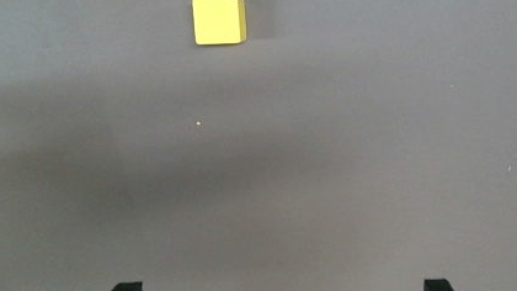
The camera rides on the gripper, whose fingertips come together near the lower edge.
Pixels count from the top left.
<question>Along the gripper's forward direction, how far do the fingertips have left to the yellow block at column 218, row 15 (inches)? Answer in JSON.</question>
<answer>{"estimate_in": 14.3}</answer>
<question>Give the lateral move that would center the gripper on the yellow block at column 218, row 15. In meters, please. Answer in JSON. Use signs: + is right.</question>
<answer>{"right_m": -0.090}</answer>
